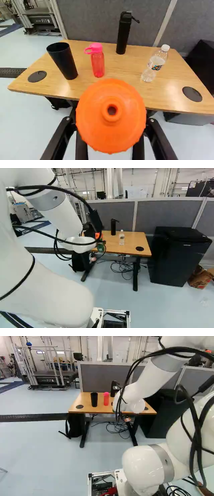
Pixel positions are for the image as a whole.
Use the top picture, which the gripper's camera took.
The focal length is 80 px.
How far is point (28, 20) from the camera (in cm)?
216.9
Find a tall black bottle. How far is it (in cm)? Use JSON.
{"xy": [123, 33], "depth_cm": 51.0}
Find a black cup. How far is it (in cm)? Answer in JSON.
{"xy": [63, 61], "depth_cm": 34.1}
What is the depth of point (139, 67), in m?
0.52
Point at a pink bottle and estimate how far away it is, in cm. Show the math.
Position in the image: (97, 63)
Endpoints: (91, 44), (103, 74)
Size in pixels = √((103 − 91)² + (74 − 44)²) = 32 px
Actual size ≈ 16.5 cm
Depth = focal length × actual size / size in pixels = 80 × 16.5 / 32 = 41.2 cm
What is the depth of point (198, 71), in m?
0.61
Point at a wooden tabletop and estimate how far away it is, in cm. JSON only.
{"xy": [125, 71], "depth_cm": 48.9}
